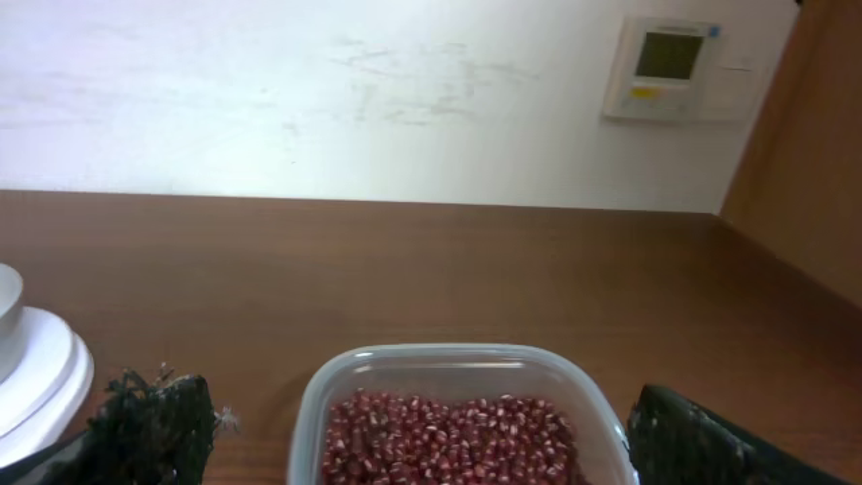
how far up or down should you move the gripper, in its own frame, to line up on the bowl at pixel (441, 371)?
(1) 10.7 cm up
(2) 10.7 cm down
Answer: (2) 10.7 cm down
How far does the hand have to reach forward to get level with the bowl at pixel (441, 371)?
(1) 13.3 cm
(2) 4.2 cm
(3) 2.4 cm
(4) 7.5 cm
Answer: (1) 13.3 cm
